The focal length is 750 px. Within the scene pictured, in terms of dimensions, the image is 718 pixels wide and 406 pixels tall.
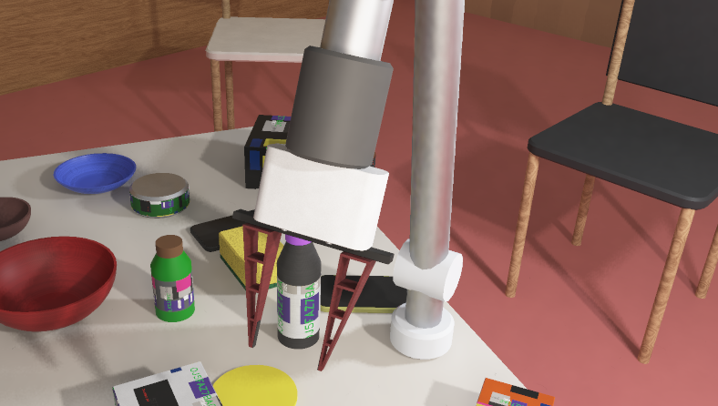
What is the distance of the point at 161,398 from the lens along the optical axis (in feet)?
2.21

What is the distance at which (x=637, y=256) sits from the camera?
2255 millimetres

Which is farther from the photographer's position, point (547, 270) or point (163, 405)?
point (547, 270)

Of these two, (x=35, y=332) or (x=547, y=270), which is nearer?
(x=35, y=332)

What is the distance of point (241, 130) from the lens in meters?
1.36

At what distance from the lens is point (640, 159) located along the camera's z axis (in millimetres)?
1762

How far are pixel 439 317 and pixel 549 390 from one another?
101.4 centimetres

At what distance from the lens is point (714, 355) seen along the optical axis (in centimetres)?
186.3

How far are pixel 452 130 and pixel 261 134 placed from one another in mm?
538

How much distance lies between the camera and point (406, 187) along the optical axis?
101.75 inches

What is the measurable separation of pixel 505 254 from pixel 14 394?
167.5 cm

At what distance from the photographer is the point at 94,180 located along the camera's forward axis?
1157 mm

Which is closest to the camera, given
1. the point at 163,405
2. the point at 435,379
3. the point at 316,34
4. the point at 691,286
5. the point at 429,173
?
the point at 163,405

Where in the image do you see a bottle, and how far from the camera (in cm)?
(298, 294), 79.9 cm

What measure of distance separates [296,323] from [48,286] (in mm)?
325

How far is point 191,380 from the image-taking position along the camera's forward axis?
2.286ft

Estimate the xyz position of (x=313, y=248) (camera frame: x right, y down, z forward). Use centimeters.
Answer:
(-4.8, 4.8, 79.7)

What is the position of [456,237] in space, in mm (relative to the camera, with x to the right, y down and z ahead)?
(300, 106, 2306)

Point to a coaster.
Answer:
(256,395)
